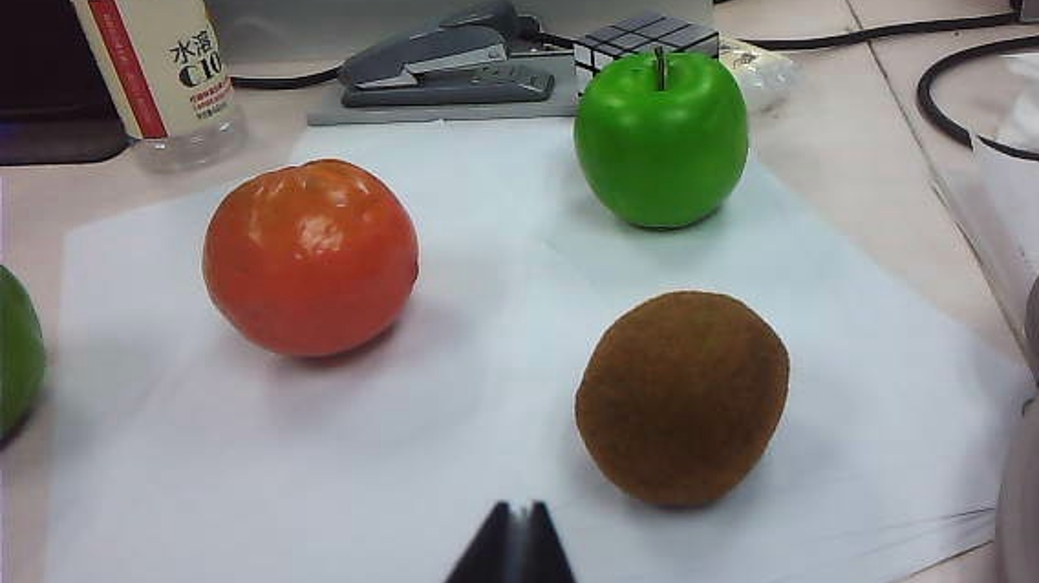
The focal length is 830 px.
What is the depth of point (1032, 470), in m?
0.236
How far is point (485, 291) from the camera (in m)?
0.364
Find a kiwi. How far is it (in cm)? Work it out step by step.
Position in the image: (685, 382)
Opposite edges: (633, 493), (730, 299)
Apparent size = sqrt((730 - 633)^2 + (493 - 299)^2) = 217 px
Actual size ≈ 6.5 cm
Depth = focal length * actual size / apparent size = 830 * 6.5 / 217 = 24.9 cm
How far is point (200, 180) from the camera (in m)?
0.477
